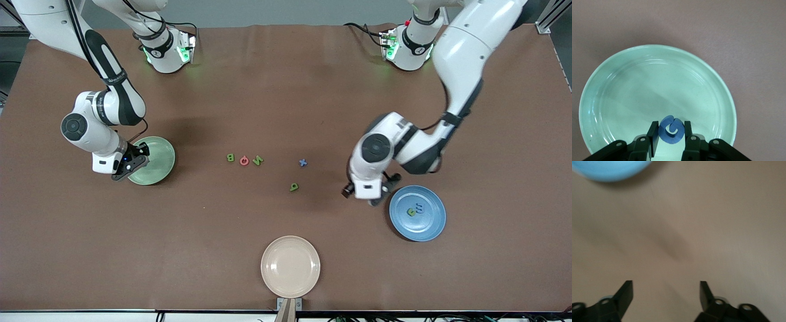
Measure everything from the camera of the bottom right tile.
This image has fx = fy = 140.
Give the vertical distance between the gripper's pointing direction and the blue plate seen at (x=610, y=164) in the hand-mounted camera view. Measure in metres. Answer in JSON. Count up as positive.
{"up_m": 0.173}
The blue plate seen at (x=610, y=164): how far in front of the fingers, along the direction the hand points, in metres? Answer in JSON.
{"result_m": 0.063}
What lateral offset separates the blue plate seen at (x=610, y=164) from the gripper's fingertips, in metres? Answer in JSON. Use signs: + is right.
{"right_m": -0.090}
